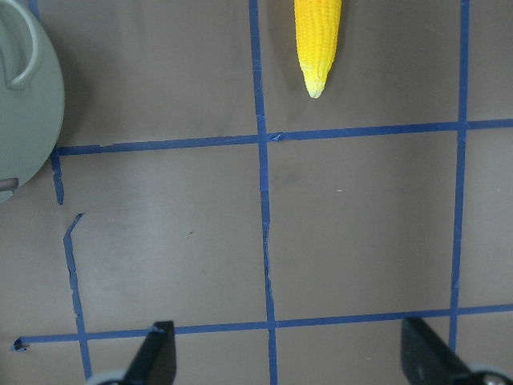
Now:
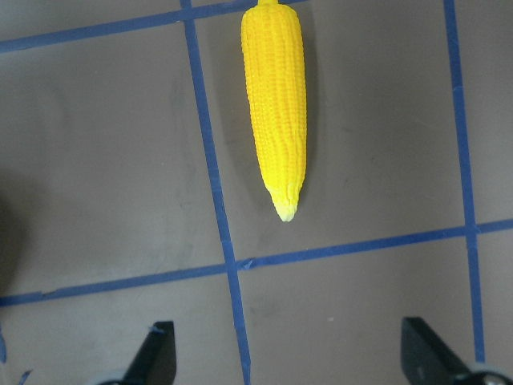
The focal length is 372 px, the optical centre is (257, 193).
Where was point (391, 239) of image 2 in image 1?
[396, 127]
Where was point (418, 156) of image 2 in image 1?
[426, 58]
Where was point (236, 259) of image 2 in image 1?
[267, 132]
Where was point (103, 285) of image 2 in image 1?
[153, 144]
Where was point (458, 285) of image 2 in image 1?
[447, 172]
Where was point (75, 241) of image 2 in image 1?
[133, 103]
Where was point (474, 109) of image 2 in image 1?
[476, 22]
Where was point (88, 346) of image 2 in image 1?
[135, 196]
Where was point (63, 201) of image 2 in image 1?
[127, 67]
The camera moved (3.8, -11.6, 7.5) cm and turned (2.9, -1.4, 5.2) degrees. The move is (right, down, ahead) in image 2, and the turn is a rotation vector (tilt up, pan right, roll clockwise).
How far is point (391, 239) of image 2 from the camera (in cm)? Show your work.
Same point in image 1: (396, 127)
Lens distortion: small
Without the rotation = (396, 127) rotated by (-2.9, 1.4, -5.2) degrees = (399, 133)
Parallax in y = 133 - 239 = -106 px
Pixels from centre = 133 - 193 = -60 px
Depth = (focal length · move down - pixels from centre · move ahead) / parallax = (372 · (-11.6) - (-60) · 7.5) / (-106) = (-4315.2 - (-450)) / (-106) = -3865.2 / (-106) = 36.5 cm
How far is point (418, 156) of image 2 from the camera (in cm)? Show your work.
Same point in image 1: (426, 58)
Lens distortion: small
Without the rotation = (426, 58) rotated by (-2.9, 1.4, -5.2) degrees = (422, 63)
Parallax in y = 63 - 156 = -93 px
Pixels from centre = 63 - 193 = -130 px
Depth = (focal length · move down - pixels from centre · move ahead) / parallax = (372 · (-11.6) - (-130) · 7.5) / (-93) = (-4315.2 - (-975)) / (-93) = -3340.2 / (-93) = 35.9 cm
